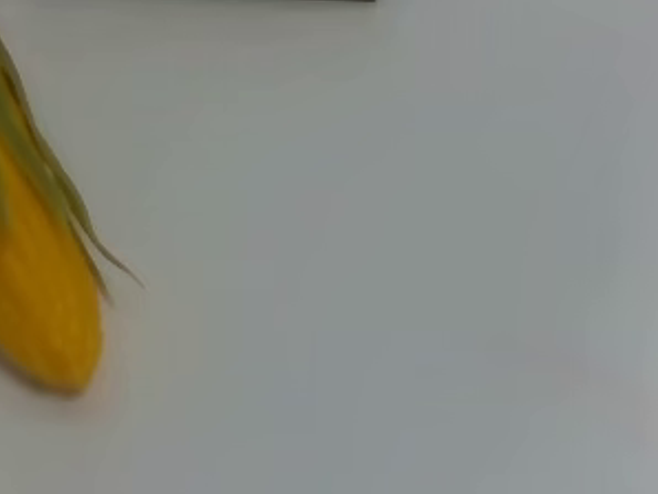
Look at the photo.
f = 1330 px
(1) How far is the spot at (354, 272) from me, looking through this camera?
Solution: 42.5 cm
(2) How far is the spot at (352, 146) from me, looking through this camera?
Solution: 46.2 cm
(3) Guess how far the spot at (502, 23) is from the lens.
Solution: 49.7 cm
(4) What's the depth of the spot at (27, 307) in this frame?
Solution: 39.3 cm
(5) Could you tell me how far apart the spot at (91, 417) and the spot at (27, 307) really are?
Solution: 3.7 cm
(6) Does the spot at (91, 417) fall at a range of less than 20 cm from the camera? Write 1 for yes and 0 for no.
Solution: 0
